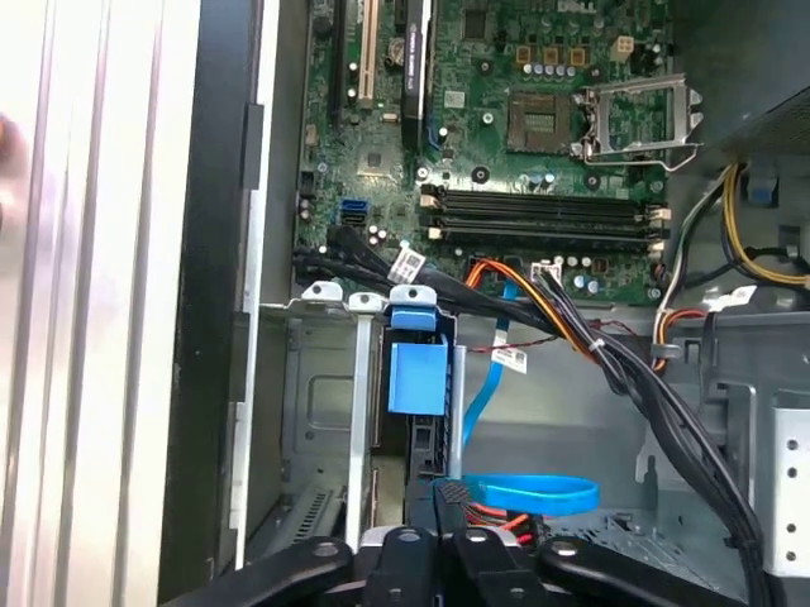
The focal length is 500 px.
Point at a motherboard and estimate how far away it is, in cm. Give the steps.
Location: (451, 123)
Edges: (303, 142), (660, 153)
Size in the image = √((660 − 303)² + (153 − 142)²) = 357 px
Physical size ≈ 23.3 cm
Distance = focal length × physical size ÷ size in the image = 500 × 23.3 ÷ 357 = 32.6 cm
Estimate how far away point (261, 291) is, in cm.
18.1
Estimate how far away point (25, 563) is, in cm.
33.8
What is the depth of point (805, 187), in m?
0.34
